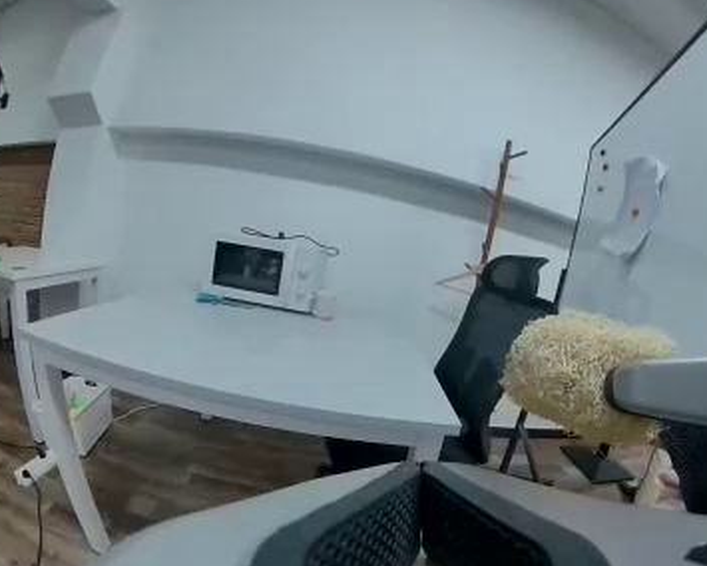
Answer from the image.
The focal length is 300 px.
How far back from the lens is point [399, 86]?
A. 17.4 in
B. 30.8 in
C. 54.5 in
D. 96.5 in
C. 54.5 in
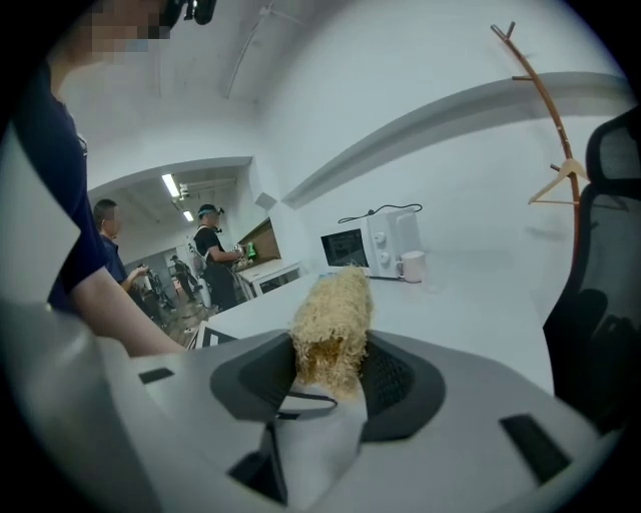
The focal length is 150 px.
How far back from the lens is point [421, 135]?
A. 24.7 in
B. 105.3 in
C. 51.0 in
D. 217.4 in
A. 24.7 in
